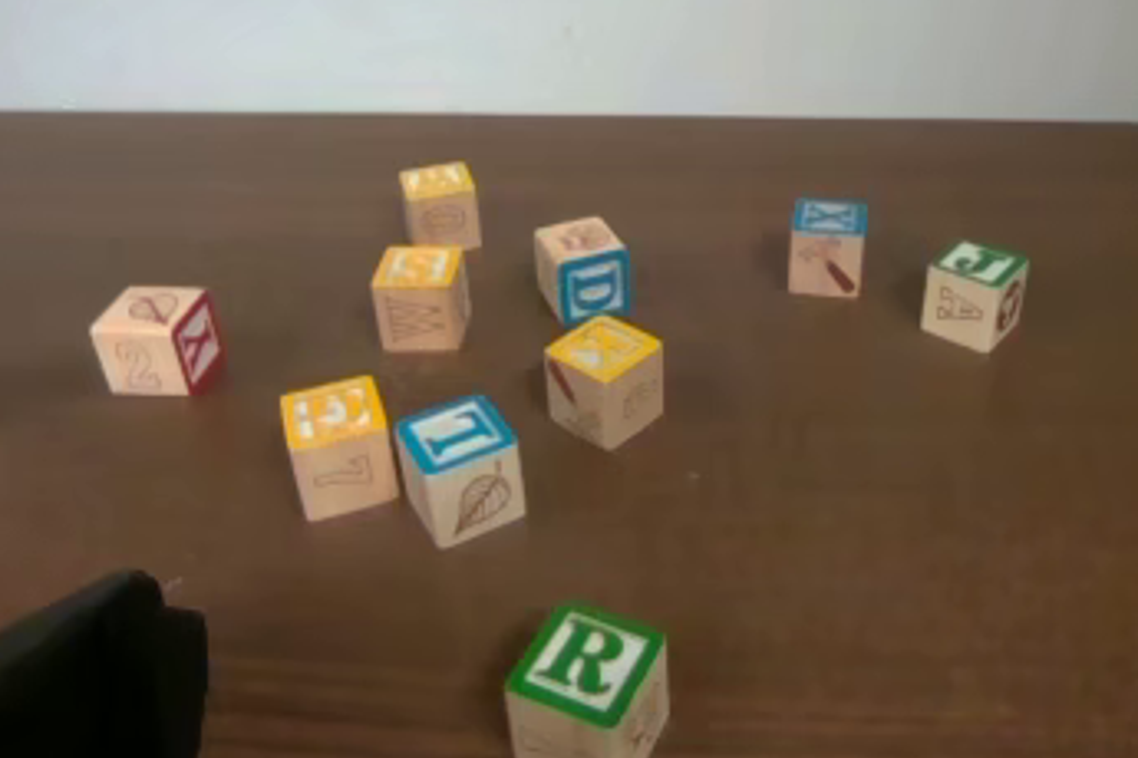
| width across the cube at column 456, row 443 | 3 centimetres. |
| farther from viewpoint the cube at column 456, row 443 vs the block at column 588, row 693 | The cube. |
